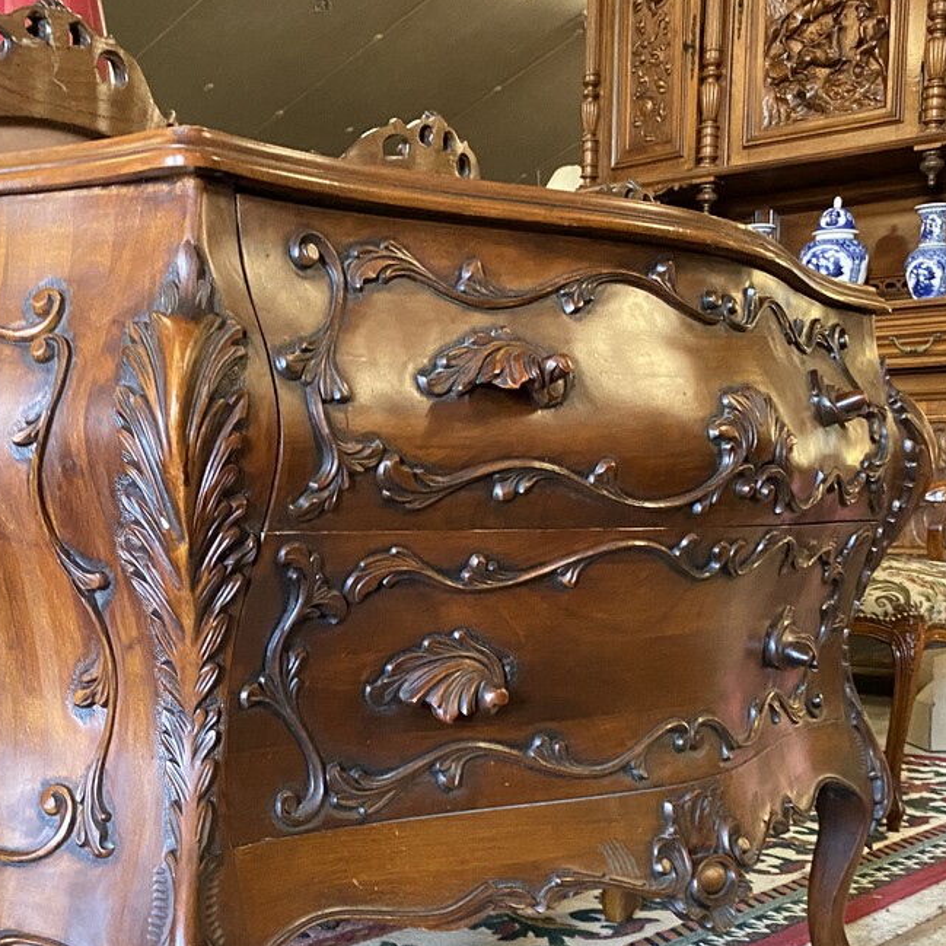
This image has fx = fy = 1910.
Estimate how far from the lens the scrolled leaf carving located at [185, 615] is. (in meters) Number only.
1.517
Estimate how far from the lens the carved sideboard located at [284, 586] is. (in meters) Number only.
1.607
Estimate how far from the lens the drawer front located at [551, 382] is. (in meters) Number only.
1.681
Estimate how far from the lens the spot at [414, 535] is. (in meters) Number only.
1.663
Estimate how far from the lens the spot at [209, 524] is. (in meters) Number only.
1.503
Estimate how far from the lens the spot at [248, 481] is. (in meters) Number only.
1.530
